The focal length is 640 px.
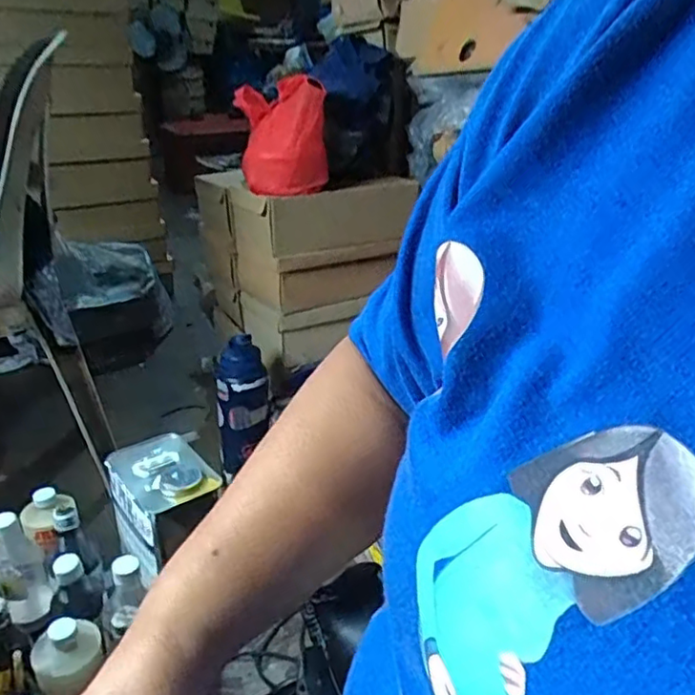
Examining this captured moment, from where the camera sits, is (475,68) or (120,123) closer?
(475,68)

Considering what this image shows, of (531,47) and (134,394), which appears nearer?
(531,47)

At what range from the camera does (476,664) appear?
0.507ft

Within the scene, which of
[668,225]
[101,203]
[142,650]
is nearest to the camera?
[668,225]

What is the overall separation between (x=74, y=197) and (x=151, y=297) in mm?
413

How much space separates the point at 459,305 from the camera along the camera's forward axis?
20.2cm

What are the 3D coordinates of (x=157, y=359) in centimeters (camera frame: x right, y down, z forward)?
(-48.2, 3.0, 162.0)

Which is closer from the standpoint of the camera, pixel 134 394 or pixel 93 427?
pixel 93 427

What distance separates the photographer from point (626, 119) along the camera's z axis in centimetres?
18.2

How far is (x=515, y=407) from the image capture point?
0.584 ft

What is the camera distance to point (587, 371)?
172 mm

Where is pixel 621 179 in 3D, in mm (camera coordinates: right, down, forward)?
(78, -48, 181)

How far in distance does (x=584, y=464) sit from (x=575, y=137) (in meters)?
0.10

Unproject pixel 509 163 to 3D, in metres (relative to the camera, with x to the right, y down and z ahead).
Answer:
(0.051, -0.058, 0.203)

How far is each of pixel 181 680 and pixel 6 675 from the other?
0.52 meters

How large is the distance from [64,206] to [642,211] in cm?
179.3

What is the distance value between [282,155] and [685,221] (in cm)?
96.4

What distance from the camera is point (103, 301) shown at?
5.100ft

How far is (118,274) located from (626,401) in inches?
62.52

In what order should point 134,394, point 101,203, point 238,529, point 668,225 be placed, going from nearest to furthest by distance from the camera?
point 668,225
point 238,529
point 134,394
point 101,203

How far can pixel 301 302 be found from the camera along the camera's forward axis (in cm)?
114.4

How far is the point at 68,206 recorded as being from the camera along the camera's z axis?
1753 mm

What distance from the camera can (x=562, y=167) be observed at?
194 millimetres
